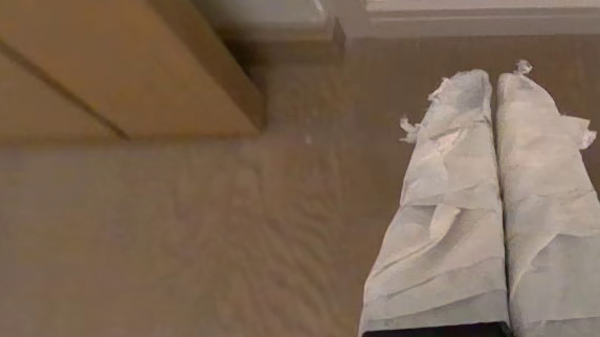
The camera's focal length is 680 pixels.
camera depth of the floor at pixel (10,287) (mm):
793
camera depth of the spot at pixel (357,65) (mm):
772
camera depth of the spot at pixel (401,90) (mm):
750
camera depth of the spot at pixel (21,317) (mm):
778
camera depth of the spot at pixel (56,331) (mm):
764
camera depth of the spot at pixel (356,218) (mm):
715
